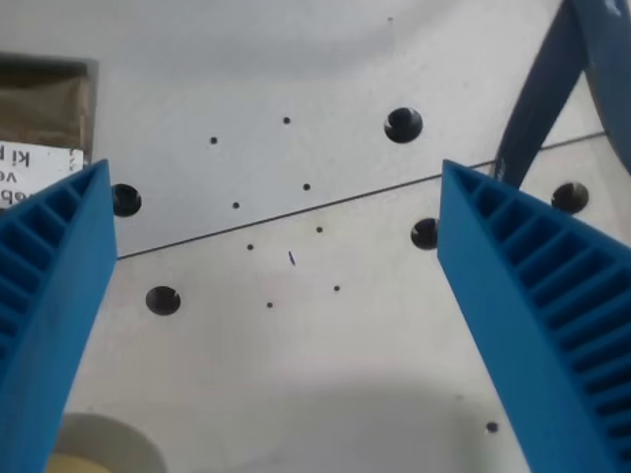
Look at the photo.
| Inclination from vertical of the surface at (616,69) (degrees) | 82 |
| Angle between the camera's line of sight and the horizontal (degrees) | 60 |
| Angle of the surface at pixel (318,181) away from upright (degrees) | 90 |
